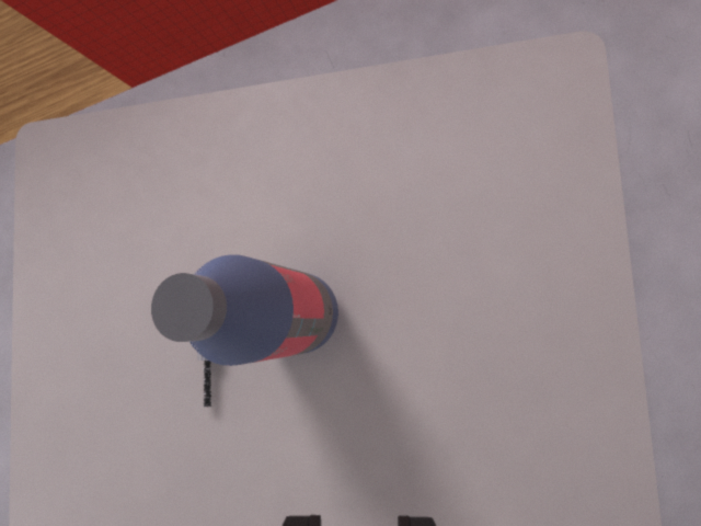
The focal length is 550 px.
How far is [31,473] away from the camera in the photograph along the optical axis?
430 mm

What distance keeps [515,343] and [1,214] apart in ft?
1.394

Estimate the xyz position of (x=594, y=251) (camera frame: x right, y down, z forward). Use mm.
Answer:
(155, -7, 351)

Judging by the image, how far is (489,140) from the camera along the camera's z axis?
374 mm

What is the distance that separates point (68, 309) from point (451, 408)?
1.005ft

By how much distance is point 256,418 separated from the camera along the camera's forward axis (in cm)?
39.2

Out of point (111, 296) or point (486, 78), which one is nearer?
point (486, 78)

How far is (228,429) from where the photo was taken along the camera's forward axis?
1.300 ft

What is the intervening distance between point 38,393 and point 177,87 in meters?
0.267

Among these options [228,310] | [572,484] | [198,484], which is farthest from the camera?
[198,484]

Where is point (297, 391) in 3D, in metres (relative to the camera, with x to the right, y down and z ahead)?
(-0.037, 0.091, 0.387)

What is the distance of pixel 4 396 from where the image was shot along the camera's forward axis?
17.49 inches

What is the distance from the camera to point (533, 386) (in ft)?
1.152

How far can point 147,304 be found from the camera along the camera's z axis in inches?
16.61

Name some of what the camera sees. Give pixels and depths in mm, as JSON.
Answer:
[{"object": "bottle", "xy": [245, 310], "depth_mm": 261}, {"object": "bolt", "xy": [206, 381], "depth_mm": 394}]

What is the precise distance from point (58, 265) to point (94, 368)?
0.090 metres

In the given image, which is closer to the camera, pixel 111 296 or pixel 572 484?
pixel 572 484

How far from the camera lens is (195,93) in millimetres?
432
